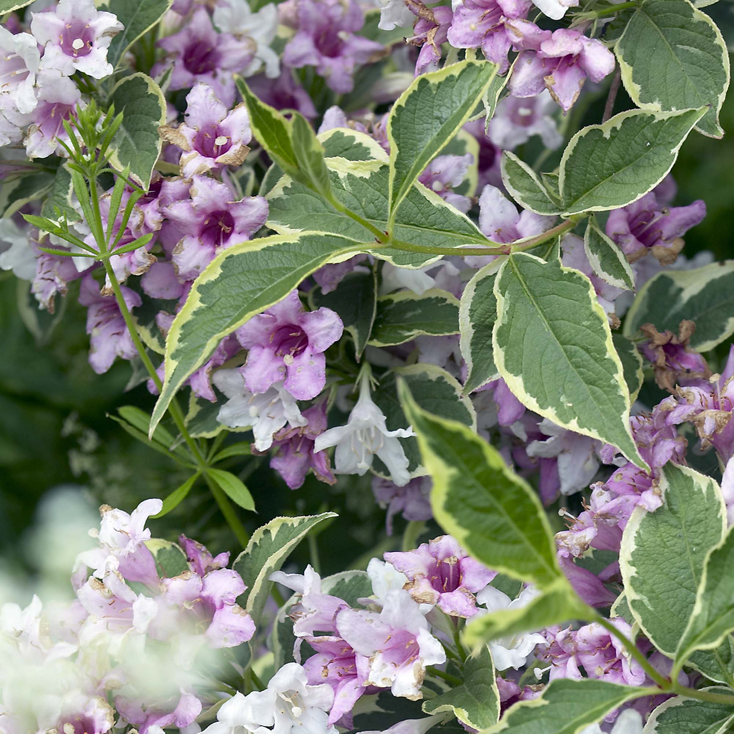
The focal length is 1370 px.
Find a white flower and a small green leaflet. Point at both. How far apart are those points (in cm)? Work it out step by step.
White flower: at (366, 440), depth ≈ 44.9 cm
Small green leaflet: at (240, 296), depth ≈ 37.8 cm
Difference across the image ≈ 5.6 cm
Depth difference = 44.9 - 37.8 = 7.1 cm
Total distance = √(difference across the image² + depth difference²) = √(5.6² + 7.1²) = 9.0 cm
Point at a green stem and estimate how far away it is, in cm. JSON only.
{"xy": [635, 653], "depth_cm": 32.5}
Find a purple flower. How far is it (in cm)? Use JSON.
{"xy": [289, 347], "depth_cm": 43.9}
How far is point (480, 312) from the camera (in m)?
0.416
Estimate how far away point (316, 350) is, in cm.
42.8
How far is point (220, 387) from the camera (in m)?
0.450
